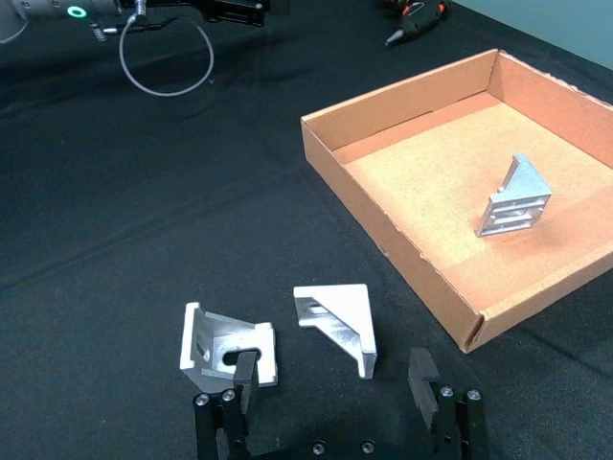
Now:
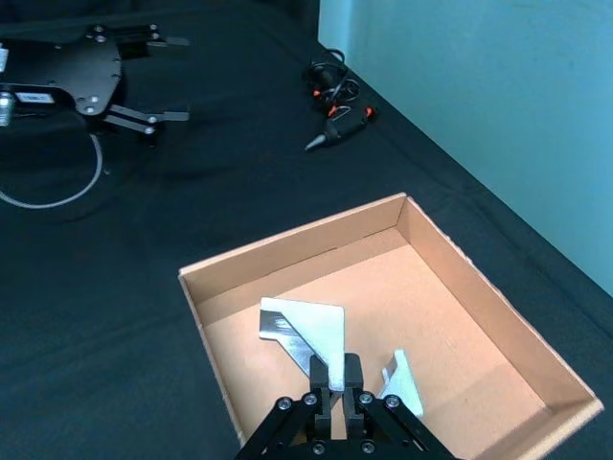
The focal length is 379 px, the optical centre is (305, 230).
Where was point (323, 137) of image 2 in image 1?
[401, 31]
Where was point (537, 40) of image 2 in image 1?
out of view
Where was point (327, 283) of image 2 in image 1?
[429, 135]
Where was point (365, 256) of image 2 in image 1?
[461, 114]
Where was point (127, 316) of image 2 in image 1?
[257, 172]
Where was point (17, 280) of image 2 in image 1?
[159, 158]
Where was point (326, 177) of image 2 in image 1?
[409, 64]
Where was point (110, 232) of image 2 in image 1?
[226, 120]
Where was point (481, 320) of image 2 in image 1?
[590, 146]
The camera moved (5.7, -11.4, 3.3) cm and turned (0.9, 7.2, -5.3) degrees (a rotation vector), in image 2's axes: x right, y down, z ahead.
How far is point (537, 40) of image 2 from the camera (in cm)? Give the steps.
Match in image 1: out of view, so can't triangulate
Depth by eye ≈ 56.9 cm
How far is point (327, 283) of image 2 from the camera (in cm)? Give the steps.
Match in image 1: (429, 135)
Lens distortion: small
Corrected for the turn = (429, 135) rotated by (-0.9, -7.2, 5.3) degrees = (385, 154)
Disparity in y = 154 − 283 = -129 px
Pixels from centre = 154 − 230 = -76 px
Depth = (focal length × move down − pixels from centre × move ahead) ÷ disparity = (379 × (-11.4) − (-76) × 3.3) ÷ (-129) = (-4320.6 − (-250.8)) ÷ (-129) = -4069.8 ÷ (-129) = 31.5 cm
